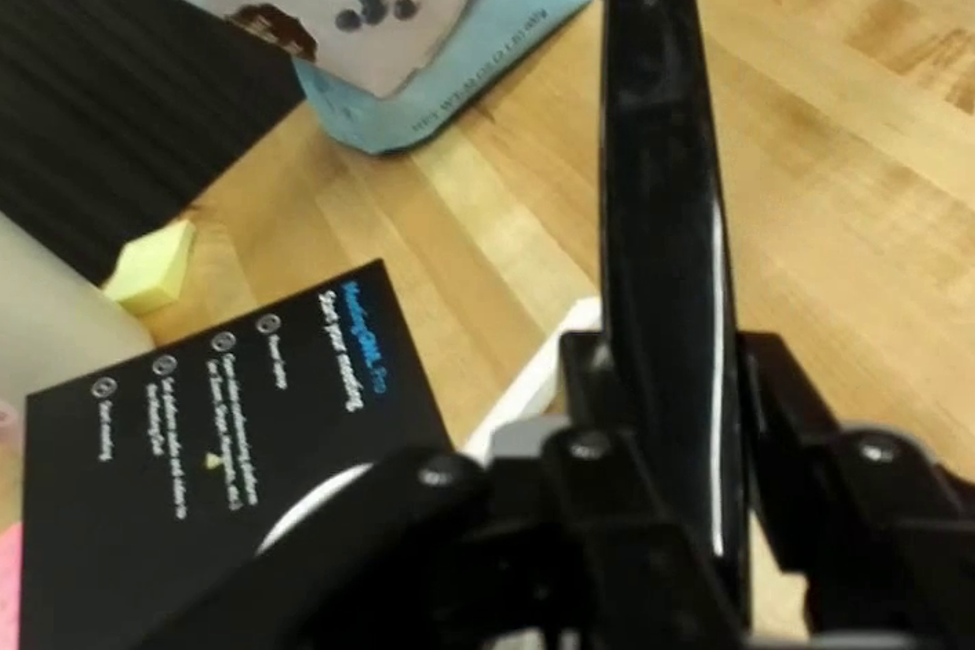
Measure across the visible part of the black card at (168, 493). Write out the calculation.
Real size: about 17.0 cm
Opposite edges: (24, 550), (429, 391)
Apparent size = sqrt((429 - 24)^2 + (550 - 391)^2) = 435 px
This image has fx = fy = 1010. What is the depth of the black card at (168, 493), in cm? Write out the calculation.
Distance = focal length * real size / apparent size = 1010 * 17.0 / 435 = 39.5 cm
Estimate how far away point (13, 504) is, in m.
0.523
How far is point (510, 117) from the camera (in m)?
0.472
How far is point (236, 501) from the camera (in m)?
0.390
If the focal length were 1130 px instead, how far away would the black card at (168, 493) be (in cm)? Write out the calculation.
Distance = focal length * real size / apparent size = 1130 * 17.0 / 435 = 44.2 cm
